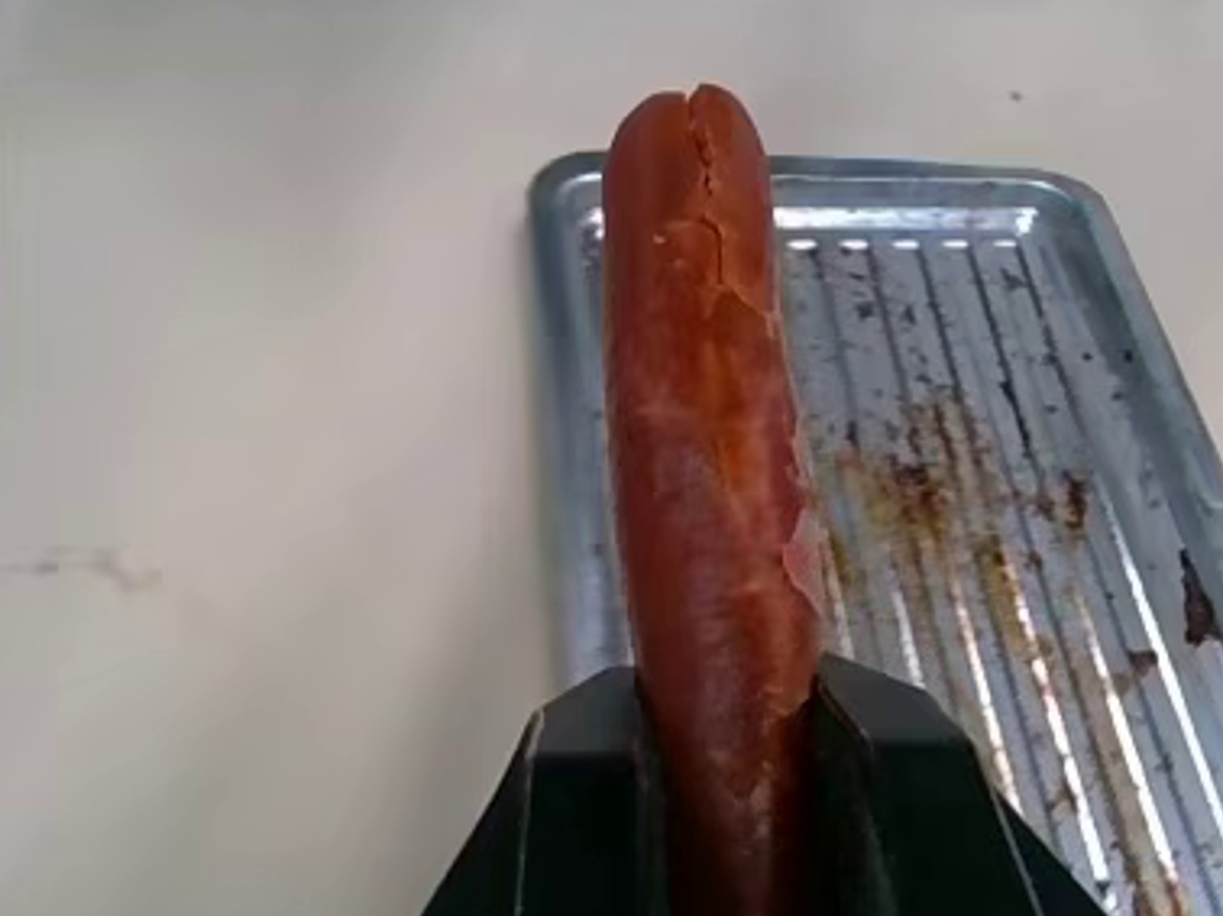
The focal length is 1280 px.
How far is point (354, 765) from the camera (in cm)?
22.3
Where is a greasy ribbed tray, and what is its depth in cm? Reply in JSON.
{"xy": [1043, 555], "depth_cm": 25.0}
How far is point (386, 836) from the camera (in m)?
0.22
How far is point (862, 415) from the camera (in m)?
0.26
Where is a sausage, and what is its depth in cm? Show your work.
Pixel: (703, 451)
Edges: (640, 665), (820, 646)
Apparent size = sqrt((820 - 640)**2 + (665 - 646)**2) = 181 px
Physical size ~ 1.2 cm
Distance from the camera = focal length * physical size / apparent size = 1280 * 1.2 / 181 = 8.5 cm
